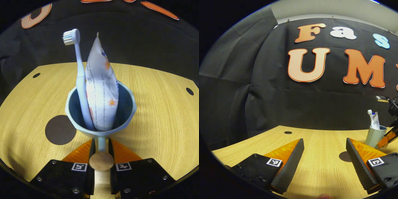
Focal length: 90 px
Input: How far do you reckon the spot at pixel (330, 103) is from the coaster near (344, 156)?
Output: approx 16.6 inches
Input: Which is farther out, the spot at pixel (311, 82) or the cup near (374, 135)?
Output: The spot at pixel (311, 82) is farther.
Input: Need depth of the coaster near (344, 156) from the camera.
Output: Its depth is about 10.6 inches.
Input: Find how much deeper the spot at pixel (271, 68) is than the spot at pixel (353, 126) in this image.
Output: The gap is 3.7 inches.
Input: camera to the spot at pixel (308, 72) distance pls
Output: I'd say 24.1 inches.
